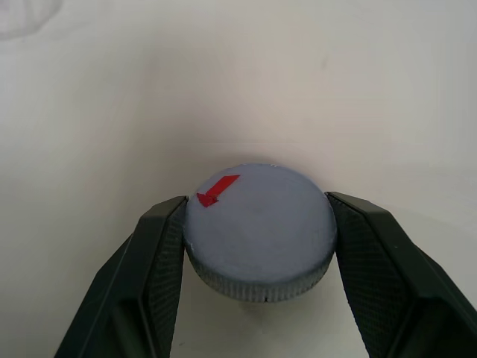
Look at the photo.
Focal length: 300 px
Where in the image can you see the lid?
(259, 231)
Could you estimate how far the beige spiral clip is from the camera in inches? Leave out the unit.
no beige spiral clip in this image
